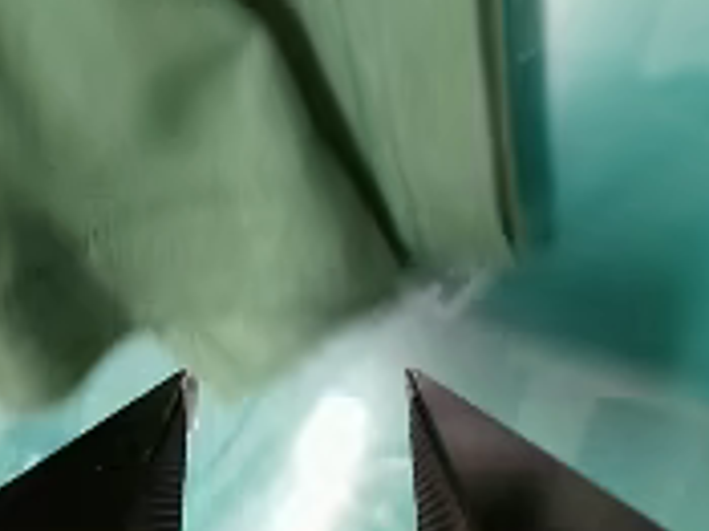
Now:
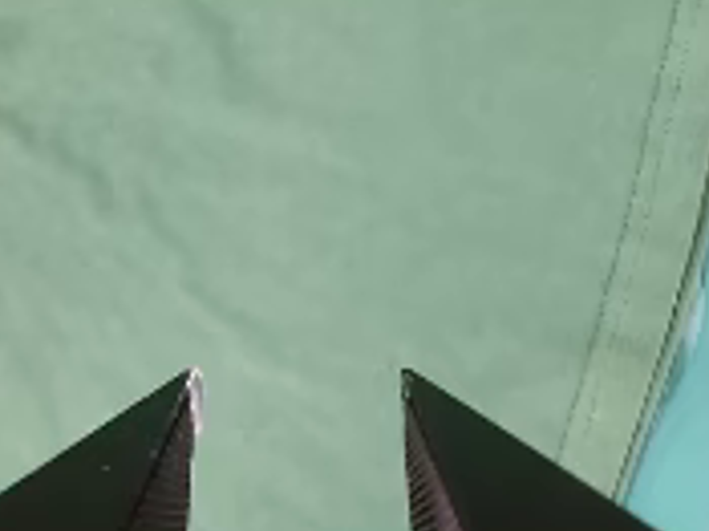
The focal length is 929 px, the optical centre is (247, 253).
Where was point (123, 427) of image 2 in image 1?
on the gripper
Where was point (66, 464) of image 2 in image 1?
on the gripper
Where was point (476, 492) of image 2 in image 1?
on the gripper
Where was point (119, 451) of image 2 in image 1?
on the gripper
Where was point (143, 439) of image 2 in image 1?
on the gripper
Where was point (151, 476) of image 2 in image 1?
on the gripper
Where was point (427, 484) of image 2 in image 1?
on the gripper
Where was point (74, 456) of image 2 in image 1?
on the gripper
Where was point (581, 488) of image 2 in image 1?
on the gripper
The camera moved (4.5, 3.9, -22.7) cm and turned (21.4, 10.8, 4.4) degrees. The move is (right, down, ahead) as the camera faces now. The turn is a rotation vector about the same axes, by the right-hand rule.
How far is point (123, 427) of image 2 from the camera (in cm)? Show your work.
Match in image 1: it moves with the camera, so can't triangulate
Depth ≈ 14.0 cm
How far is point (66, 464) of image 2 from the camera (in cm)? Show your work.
Match in image 1: it moves with the camera, so can't triangulate
Depth ≈ 12.6 cm
